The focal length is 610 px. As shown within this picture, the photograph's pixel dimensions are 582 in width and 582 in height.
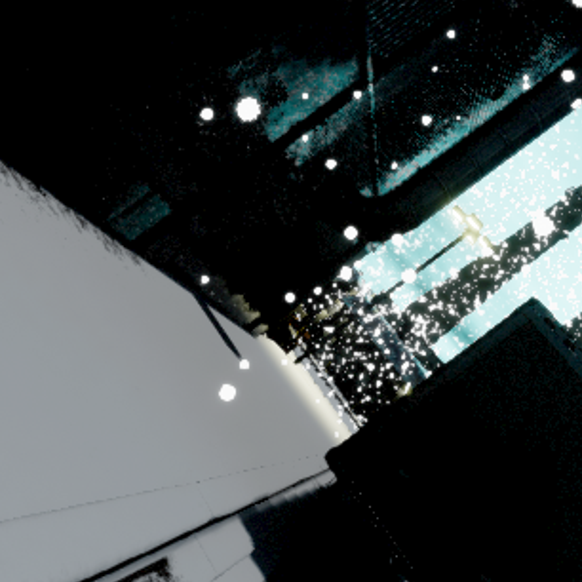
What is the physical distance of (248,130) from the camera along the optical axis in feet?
31.5

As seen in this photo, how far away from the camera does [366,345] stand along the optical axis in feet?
216

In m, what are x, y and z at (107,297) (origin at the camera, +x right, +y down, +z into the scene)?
(-2.03, 0.06, 6.83)

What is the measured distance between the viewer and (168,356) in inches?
297

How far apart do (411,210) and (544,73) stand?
22.1 ft

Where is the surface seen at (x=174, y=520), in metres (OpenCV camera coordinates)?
(-0.82, 1.61, 4.39)

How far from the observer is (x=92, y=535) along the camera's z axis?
3326 mm

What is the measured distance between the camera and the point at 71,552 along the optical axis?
306cm

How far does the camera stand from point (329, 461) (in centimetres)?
651

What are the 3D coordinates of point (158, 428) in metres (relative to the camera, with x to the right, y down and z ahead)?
(-1.17, 1.21, 5.50)

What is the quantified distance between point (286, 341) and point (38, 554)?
23064 mm

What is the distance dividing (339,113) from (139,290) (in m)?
4.67

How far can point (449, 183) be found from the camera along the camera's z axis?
496 inches

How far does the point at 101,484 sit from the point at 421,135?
1219cm

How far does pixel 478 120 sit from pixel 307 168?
20.6 ft

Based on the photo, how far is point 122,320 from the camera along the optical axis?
6769mm

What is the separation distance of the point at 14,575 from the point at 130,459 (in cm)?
192

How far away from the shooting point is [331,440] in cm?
1901
